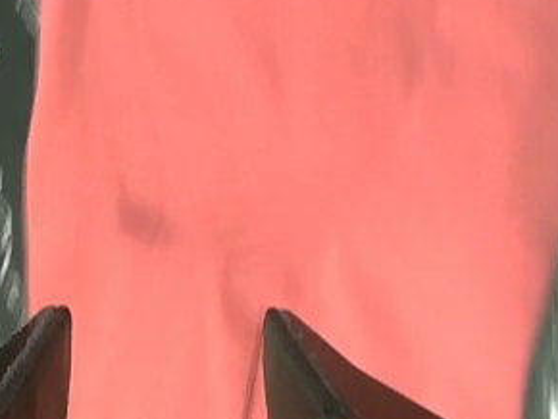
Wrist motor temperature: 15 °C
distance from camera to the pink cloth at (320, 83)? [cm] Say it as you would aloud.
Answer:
Thirty centimetres.
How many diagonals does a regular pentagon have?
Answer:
A regular pentagon has five diagonals.
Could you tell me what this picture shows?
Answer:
It's a blurry close-up of a coral-pink, softly creased surface that looks like cloth, with two dark gripper fingers at the bottom and darker background along the sides.
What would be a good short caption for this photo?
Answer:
Gripper fingers over coral-pink material
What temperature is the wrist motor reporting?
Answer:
The wrist motor is reporting 15 °C.
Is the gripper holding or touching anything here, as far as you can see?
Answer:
Unclear; its fingers are open near pink material
